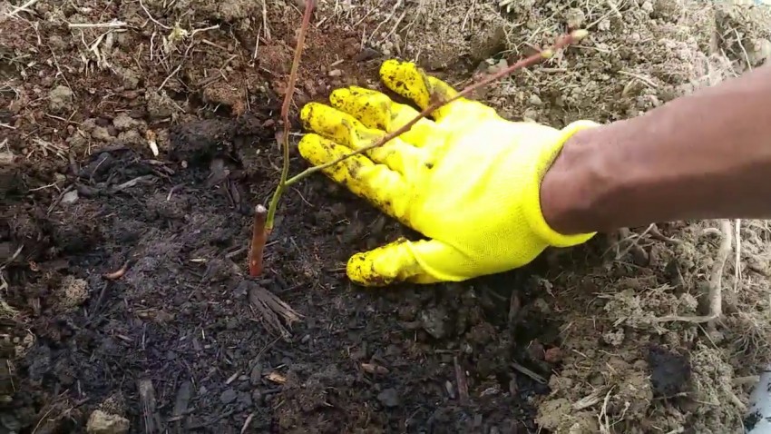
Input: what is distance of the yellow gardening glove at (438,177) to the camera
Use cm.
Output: 63.8
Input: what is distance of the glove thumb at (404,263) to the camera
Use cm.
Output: 62.3
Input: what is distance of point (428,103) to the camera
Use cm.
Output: 68.1
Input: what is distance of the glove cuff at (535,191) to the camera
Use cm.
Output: 60.0
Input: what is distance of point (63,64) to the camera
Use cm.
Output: 65.5
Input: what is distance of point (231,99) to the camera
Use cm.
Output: 66.3
